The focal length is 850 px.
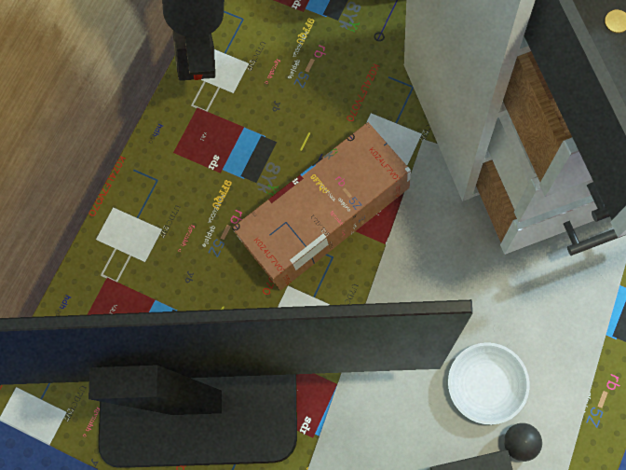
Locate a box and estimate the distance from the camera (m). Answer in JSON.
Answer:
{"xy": [323, 205], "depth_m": 0.926}

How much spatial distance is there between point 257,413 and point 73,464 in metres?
0.855

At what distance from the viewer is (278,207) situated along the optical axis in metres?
0.930

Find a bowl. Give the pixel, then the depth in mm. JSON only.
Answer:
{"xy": [488, 383], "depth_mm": 923}

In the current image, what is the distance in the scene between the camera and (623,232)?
0.567 meters

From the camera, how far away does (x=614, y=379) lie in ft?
3.015

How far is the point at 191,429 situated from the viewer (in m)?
0.936

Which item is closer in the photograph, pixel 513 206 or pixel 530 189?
pixel 530 189

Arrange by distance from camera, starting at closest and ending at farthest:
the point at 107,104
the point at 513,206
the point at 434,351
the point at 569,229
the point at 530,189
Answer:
1. the point at 434,351
2. the point at 530,189
3. the point at 513,206
4. the point at 569,229
5. the point at 107,104

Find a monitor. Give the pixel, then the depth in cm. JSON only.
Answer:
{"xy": [186, 349], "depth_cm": 60.4}

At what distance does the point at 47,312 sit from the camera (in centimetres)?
99.4

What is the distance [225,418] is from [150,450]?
0.089m

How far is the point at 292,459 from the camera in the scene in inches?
36.54

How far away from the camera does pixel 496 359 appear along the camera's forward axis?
927 millimetres

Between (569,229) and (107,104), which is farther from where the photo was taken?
(107,104)

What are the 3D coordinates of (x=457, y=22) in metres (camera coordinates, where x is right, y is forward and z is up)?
(0.123, 0.718, 0.181)

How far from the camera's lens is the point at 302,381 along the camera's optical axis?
948mm

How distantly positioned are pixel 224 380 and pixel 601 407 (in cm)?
41.4

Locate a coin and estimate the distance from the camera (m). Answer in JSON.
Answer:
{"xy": [617, 21], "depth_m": 0.617}

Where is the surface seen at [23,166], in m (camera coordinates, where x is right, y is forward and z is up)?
(-0.336, 0.997, 0.080)

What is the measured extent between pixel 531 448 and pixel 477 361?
0.361 ft
